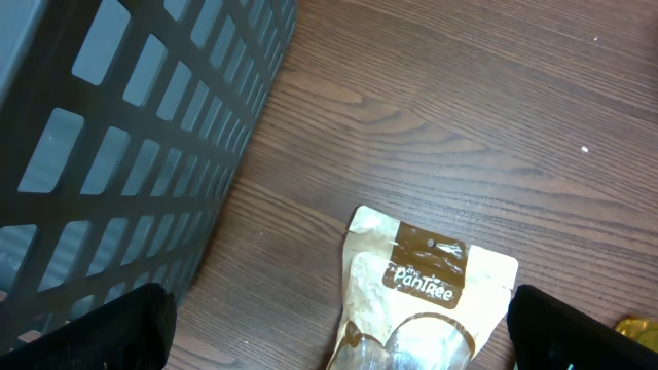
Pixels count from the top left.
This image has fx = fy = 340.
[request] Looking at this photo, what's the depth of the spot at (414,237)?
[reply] 12.4 in.
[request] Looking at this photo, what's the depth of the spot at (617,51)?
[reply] 12.7 in.
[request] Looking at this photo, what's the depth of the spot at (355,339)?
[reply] 11.2 in.
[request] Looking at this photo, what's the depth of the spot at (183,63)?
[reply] 6.2 in.
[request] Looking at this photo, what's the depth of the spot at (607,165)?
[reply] 12.4 in.
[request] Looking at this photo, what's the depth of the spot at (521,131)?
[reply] 12.7 in.
